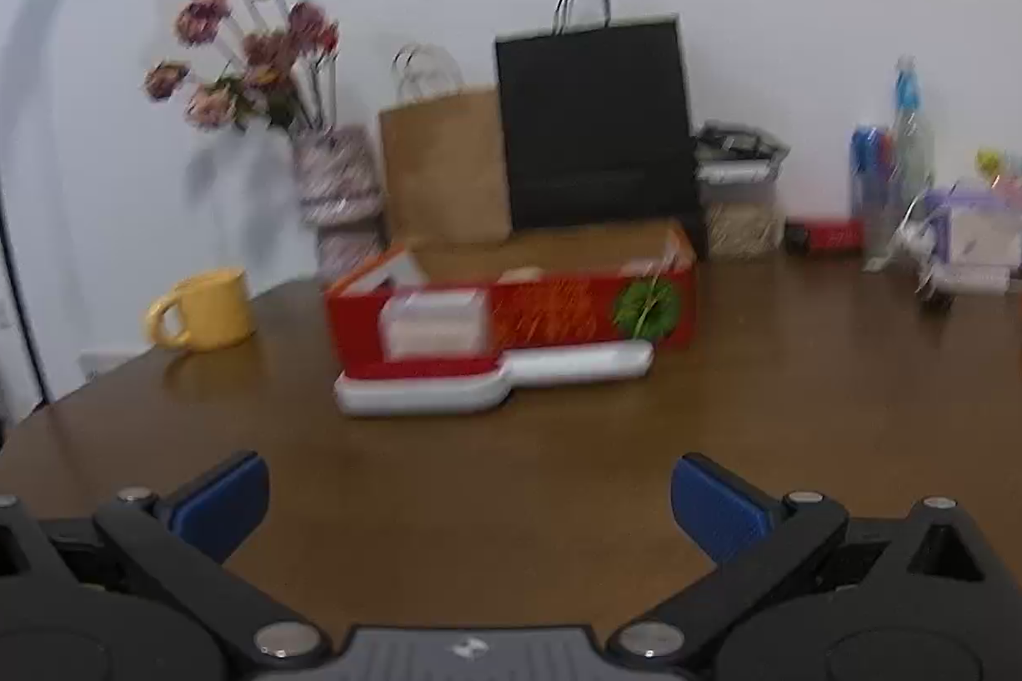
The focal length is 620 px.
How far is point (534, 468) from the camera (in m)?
0.359
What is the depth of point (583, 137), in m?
0.780
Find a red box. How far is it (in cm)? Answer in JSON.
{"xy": [598, 282], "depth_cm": 49.9}
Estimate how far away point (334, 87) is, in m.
0.973
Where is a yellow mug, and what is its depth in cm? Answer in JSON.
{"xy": [209, 301], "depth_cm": 68.9}
